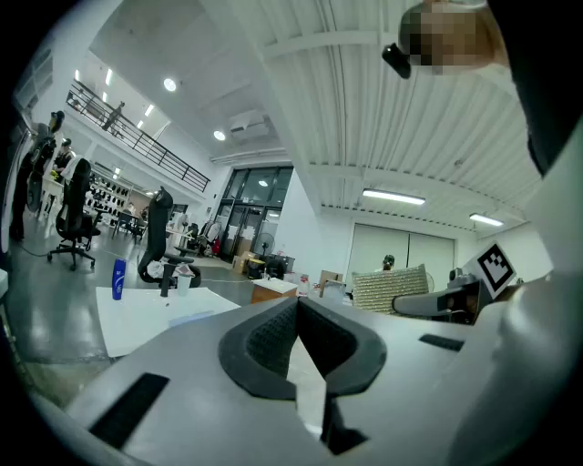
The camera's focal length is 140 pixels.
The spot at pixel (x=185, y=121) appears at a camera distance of 3.69 m.
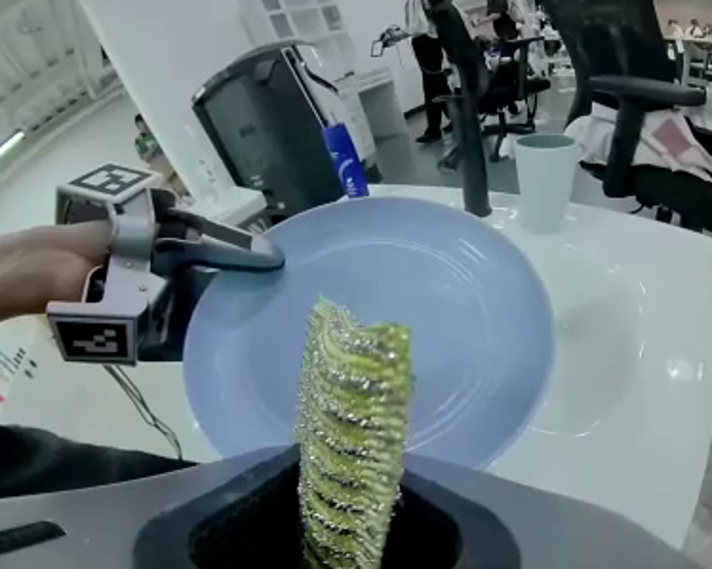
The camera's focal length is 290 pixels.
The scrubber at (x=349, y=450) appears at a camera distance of 0.07 m.
